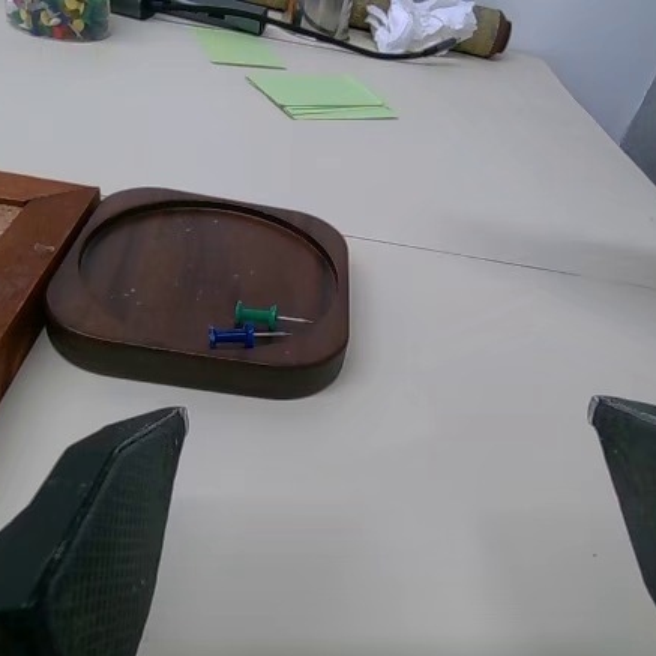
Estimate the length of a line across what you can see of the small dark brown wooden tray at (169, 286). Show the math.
Actual span ≈ 8.9 cm
Endpoints: (58, 270), (349, 313)
Span in pixels = sqrt((349 - 58)^2 + (313 - 270)^2) = 294 px
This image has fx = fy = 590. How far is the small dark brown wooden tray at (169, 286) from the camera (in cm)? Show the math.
Distance = focal length * actual span / span in pixels = 590 * 8.9 / 294 = 17.9 cm
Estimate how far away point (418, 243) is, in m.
0.261
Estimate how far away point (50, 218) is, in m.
0.191
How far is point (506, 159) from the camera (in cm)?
37.3
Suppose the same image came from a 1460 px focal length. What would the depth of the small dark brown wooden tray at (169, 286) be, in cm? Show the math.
Distance = focal length * actual span / span in pixels = 1460 * 8.9 / 294 = 44.2 cm
